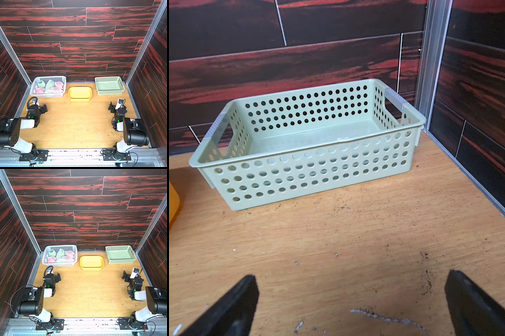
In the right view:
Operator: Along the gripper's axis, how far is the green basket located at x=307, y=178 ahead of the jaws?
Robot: 18.0 cm
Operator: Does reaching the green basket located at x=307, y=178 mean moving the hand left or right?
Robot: Left
